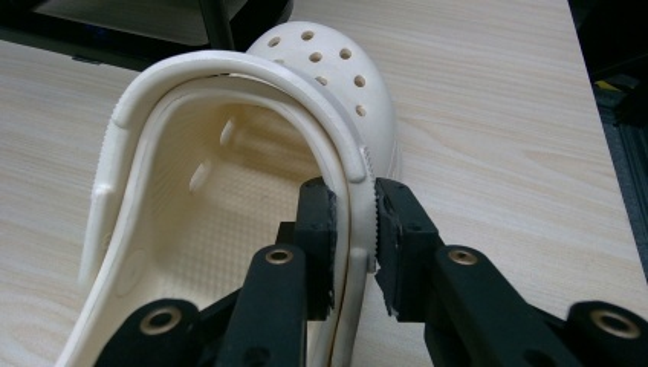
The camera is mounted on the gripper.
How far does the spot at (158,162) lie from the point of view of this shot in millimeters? about 123 mm
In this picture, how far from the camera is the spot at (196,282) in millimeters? about 163 mm
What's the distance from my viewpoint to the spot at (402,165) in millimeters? about 215 mm
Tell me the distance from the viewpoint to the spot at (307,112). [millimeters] about 91 mm
